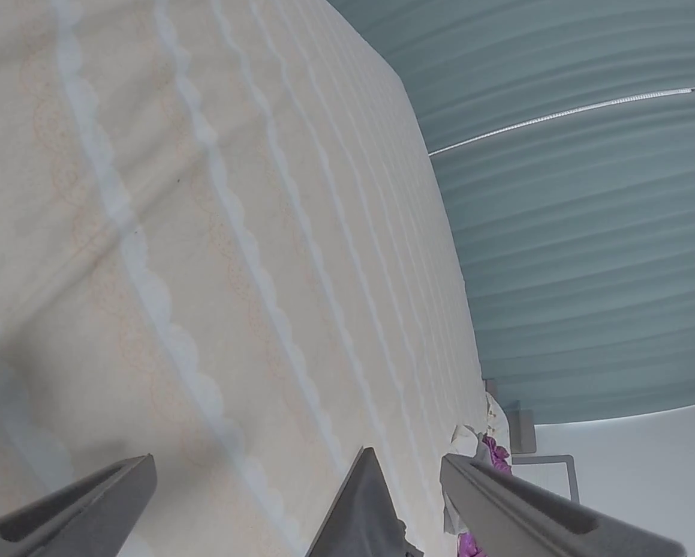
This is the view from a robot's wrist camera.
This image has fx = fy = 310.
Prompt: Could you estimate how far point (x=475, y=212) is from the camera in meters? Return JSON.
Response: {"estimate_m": 1.54}

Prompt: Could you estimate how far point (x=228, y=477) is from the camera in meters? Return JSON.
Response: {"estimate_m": 0.14}

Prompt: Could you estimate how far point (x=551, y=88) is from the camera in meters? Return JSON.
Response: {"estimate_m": 1.22}

